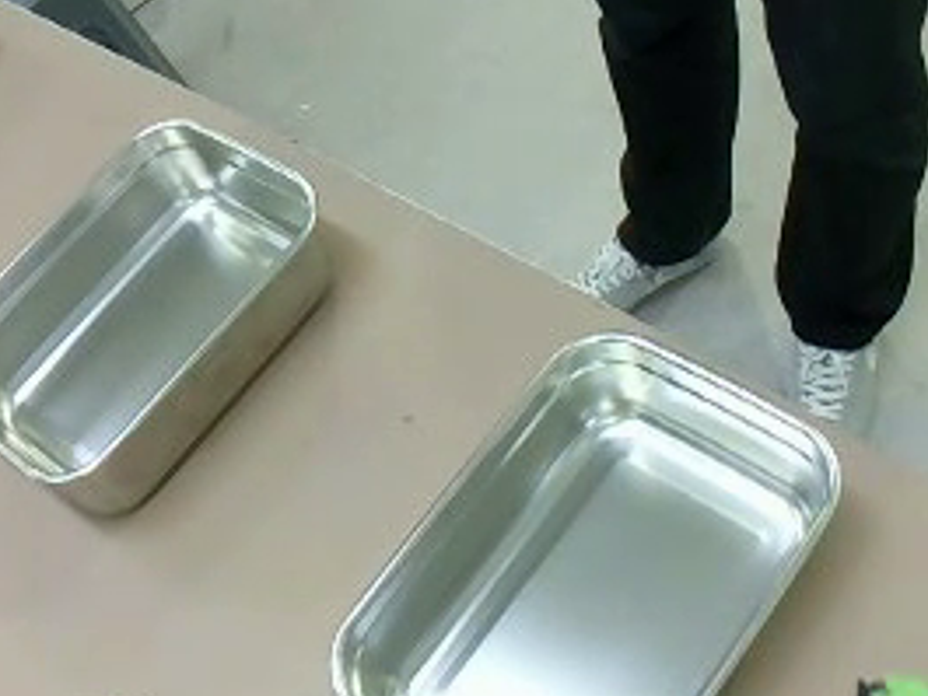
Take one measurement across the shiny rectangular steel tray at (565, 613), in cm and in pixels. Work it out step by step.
True span ≈ 13.2 cm
Edge pixels: (455, 480), (723, 677)
Apparent span = √((723 − 455)² + (677 − 480)²) = 333 px
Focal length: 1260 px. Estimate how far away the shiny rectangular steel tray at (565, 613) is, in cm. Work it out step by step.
Depth = focal length × true span / apparent span = 1260 × 13.2 / 333 = 49.9 cm
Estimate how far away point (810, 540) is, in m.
0.453
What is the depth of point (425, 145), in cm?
189.3
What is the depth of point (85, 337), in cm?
63.2
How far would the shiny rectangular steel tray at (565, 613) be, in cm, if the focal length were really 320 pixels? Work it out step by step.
Depth = focal length × true span / apparent span = 320 × 13.2 / 333 = 12.7 cm
